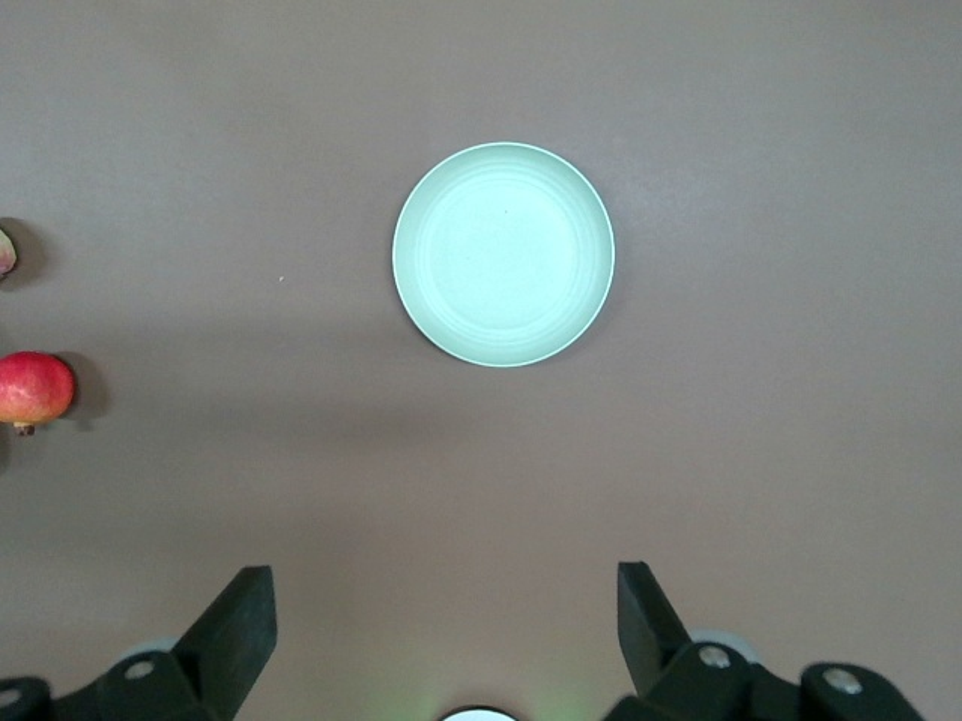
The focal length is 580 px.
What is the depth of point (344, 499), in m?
0.659
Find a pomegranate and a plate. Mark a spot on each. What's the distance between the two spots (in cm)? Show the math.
Pomegranate: pixel (35, 379), depth ≈ 59.0 cm
Plate: pixel (502, 233), depth ≈ 60.1 cm
Offset in the image plane ≈ 50.2 cm
Depth offset = 60.1 - 59.0 = 1.1 cm
Distance = √(offset in the image plane² + depth offset²) = √(50.2² + 1.1²) = 50.2 cm
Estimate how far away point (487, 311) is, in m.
0.614
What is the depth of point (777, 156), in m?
0.580
